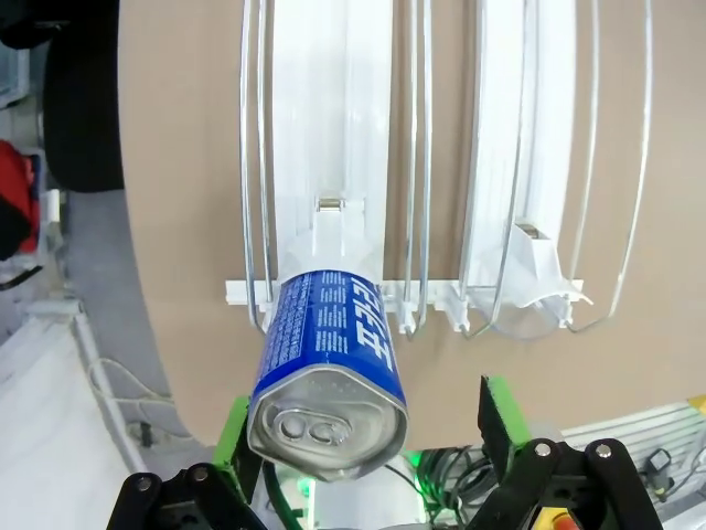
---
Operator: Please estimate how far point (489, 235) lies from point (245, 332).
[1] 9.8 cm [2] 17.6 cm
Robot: 2
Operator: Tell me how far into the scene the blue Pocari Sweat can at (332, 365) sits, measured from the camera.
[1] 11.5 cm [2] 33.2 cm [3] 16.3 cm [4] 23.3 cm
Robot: 1
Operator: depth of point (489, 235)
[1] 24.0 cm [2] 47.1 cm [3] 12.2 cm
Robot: 1
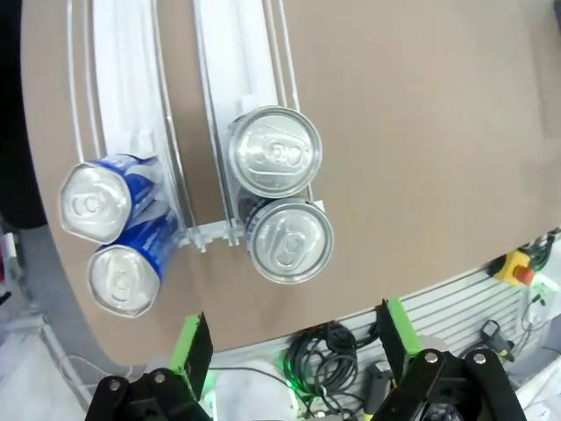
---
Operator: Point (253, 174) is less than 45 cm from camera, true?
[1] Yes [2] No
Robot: 1
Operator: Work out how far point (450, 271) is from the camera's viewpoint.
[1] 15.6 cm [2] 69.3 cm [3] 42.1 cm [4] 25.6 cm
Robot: 3
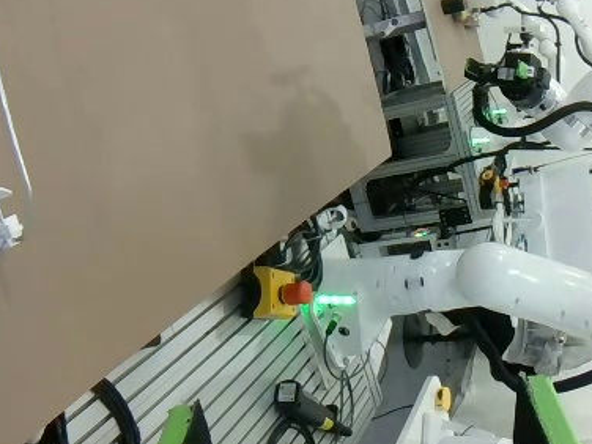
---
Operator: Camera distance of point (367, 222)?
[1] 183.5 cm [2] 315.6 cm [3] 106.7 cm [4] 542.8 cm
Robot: 2
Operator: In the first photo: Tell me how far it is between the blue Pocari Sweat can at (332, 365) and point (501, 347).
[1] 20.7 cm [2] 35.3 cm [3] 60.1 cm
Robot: 1
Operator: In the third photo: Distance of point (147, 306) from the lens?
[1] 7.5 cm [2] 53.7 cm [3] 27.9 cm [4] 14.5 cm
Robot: 2
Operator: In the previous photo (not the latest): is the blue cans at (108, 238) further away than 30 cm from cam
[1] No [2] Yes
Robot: 1
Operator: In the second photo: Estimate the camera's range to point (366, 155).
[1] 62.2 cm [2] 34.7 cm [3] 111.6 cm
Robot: 2
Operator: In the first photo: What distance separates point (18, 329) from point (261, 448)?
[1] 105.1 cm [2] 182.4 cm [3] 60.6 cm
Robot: 2
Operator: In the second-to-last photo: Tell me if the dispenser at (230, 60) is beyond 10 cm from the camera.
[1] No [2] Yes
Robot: 2
